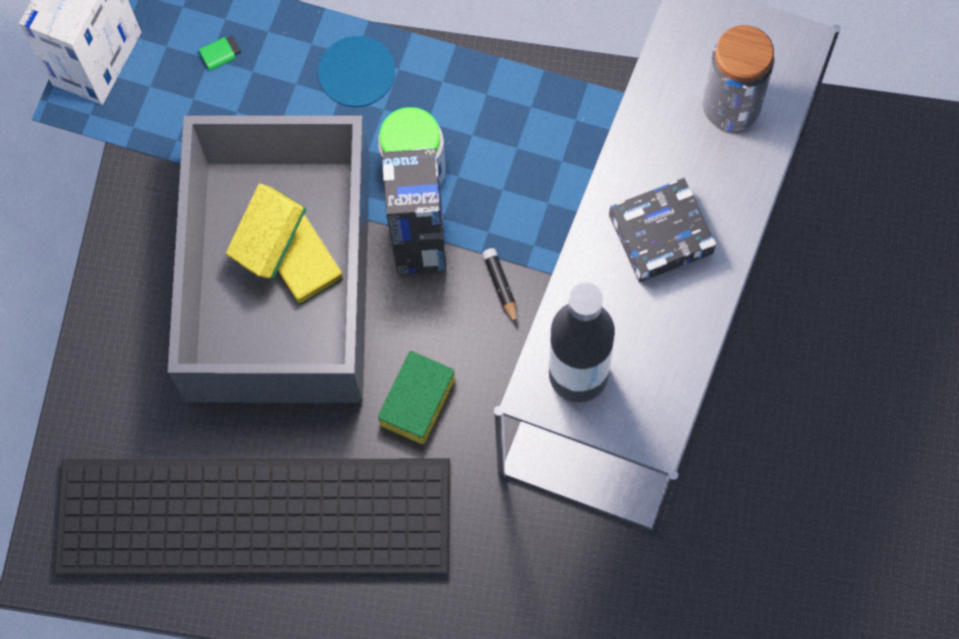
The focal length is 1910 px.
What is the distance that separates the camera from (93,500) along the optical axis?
6.954 feet

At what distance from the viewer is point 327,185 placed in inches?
88.26

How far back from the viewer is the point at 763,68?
184.2cm

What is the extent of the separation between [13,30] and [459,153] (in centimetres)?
104.5

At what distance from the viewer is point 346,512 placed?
210.9cm

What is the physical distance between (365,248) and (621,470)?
0.387m

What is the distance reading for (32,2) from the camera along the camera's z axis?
2.145 metres

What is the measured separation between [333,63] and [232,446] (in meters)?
0.481

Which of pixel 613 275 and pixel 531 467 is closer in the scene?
pixel 613 275

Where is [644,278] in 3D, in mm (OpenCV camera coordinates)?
(165, -41, 1907)

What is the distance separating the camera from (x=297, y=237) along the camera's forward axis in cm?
219.5

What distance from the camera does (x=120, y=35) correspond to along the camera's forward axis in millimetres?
2252

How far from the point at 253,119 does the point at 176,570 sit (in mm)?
508

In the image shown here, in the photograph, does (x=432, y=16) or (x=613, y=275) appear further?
(x=432, y=16)

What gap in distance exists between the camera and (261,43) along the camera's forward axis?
7.558 ft

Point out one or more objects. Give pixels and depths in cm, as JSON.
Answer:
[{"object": "jar", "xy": [738, 78], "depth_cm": 184.5}]

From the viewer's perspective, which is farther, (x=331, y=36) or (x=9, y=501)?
(x=9, y=501)

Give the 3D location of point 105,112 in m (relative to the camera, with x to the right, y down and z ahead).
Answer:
(-0.446, -0.247, 2.280)
